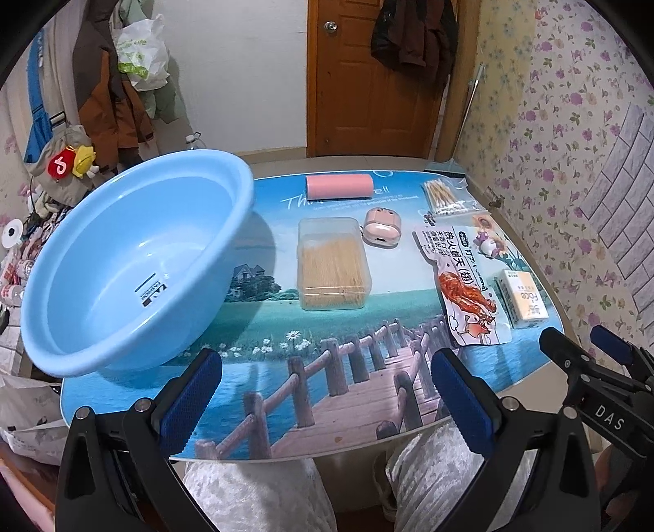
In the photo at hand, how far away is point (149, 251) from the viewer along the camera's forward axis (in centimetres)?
24.6

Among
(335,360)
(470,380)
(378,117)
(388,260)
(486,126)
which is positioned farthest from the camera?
(378,117)

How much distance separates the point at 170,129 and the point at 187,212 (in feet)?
4.792

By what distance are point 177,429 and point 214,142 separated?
1671 mm

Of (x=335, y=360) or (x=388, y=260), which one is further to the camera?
(x=388, y=260)

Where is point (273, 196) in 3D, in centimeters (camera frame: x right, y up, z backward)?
(-7.2, 11.0, -32.5)

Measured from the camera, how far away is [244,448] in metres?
0.139

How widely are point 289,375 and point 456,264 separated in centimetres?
20.3

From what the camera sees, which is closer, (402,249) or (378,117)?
(402,249)

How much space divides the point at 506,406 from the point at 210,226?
0.276 meters

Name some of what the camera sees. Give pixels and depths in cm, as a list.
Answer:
- pink roll [340, 187]: 30.6 cm
- light blue basin [135, 262]: 23.7 cm
- table [327, 392]: 16.9 cm
- small pink case [382, 232]: 25.2 cm

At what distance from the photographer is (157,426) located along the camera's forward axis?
5.3 centimetres

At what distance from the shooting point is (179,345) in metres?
0.151

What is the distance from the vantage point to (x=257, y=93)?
3.684ft

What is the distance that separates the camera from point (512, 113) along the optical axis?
2.697 feet

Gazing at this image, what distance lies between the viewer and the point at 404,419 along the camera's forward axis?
15.5cm

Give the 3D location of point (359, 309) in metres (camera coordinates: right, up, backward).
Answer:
(0.028, -0.028, -0.216)

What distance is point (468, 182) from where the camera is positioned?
1.336 m
